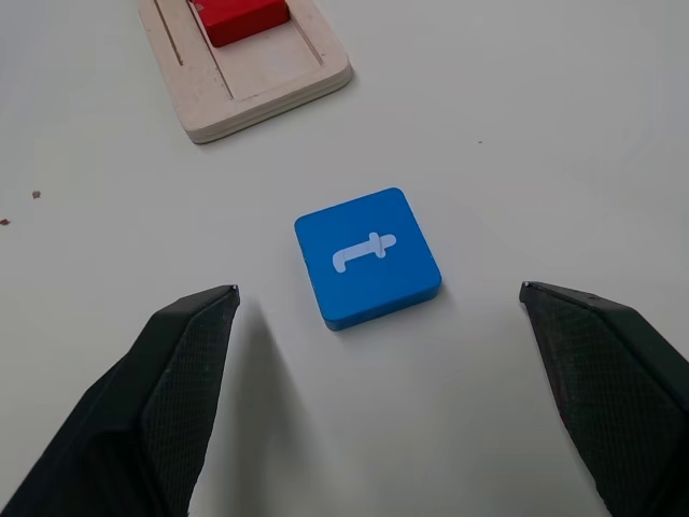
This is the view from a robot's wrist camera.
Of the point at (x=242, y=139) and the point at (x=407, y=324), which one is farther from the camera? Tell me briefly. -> That would be the point at (x=242, y=139).
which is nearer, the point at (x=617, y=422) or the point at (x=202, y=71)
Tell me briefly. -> The point at (x=617, y=422) is closer to the camera.
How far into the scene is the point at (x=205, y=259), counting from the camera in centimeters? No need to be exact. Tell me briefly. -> It's about 12cm away.
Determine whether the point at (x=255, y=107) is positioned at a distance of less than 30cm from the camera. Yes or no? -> yes
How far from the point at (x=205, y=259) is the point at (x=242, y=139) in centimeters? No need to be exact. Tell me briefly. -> About 5cm.
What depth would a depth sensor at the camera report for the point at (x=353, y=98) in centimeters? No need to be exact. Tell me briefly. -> The point at (x=353, y=98) sits about 14cm away.
